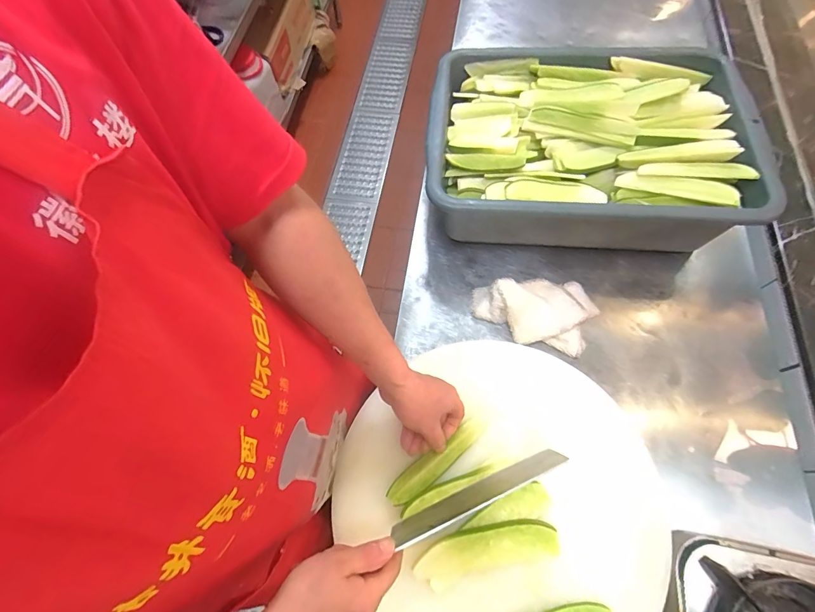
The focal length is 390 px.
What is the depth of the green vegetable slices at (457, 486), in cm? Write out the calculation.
Endpoints: (401, 513), (504, 461)
Physical size ~ 14.9 cm
Size in the image = sqrt((504 - 401)**2 + (513 - 461)**2) = 115 px
Distance = focal length * physical size / size in the image = 390 * 14.9 / 115 = 50.5 cm
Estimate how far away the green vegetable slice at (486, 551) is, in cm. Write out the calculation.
Endpoints: (413, 571), (556, 530)
Physical size ~ 17.9 cm
Size in the image = sqrt((556 - 413)**2 + (571 - 530)**2) = 149 px
Distance = focal length * physical size / size in the image = 390 * 17.9 / 149 = 46.9 cm
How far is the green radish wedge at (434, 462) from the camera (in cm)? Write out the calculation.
Endpoints: (391, 502), (477, 422)
Physical size ~ 15.6 cm
Size in the image = sqrt((477 - 391)**2 + (502 - 422)**2) = 117 px
Distance = focal length * physical size / size in the image = 390 * 15.6 / 117 = 52.0 cm
